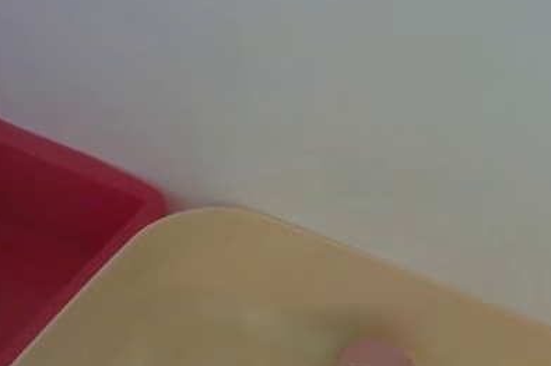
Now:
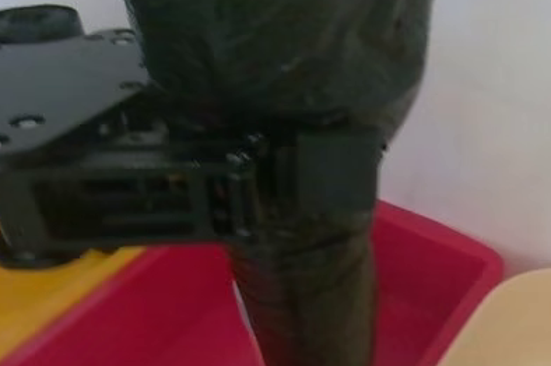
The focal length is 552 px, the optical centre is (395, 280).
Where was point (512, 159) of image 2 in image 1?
[163, 91]
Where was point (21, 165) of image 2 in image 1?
out of view
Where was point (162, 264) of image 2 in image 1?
out of view
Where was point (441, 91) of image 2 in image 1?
[78, 6]
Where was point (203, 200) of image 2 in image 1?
out of view
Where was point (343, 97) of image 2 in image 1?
out of view
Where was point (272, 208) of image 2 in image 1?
out of view
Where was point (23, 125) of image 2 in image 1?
out of view
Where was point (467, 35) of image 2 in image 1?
out of view
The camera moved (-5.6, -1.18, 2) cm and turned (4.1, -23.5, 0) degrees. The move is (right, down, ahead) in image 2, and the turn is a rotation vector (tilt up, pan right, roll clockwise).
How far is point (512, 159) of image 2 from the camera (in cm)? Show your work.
In image 1: (163, 91)
Lens distortion: small
Corrected for the turn = (163, 91) rotated by (-4.1, 23.5, 0) degrees = (404, 147)
Shift in x = 404 - 512 = -108 px
Pixels from centre = 404 - 395 = 9 px
Depth = (focal length * move right - pixels from centre * move ahead) / shift = (552 * (-5.6) - 9 * 2) / (-108) = (-3091.2 - 18) / (-108) = -3109.2 / (-108) = 28.8 cm
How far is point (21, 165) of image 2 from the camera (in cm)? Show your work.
In image 1: out of view, so can't triangulate
Depth by eye ≈ 11.5 cm
